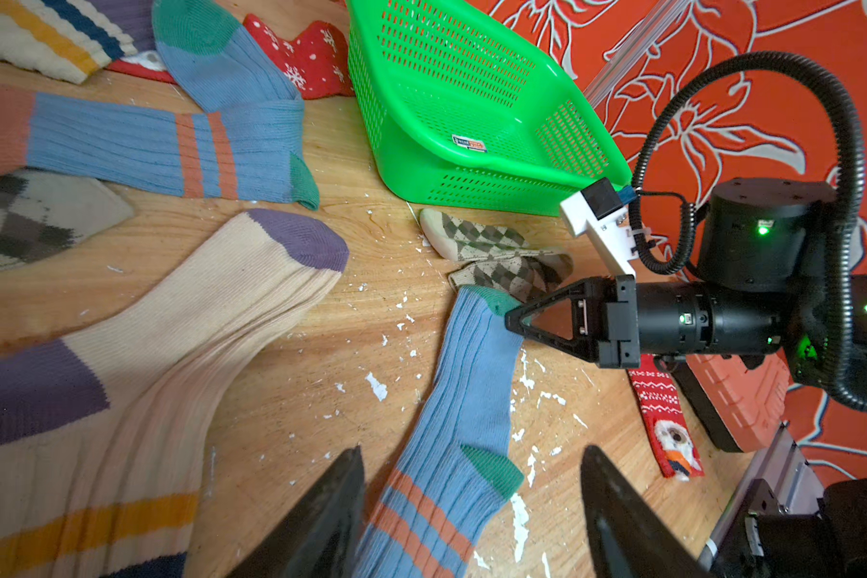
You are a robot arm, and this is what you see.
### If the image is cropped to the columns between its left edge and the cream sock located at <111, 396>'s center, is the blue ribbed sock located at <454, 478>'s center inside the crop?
No.

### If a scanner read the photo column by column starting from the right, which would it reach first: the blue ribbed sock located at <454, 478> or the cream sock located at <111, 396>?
The blue ribbed sock.

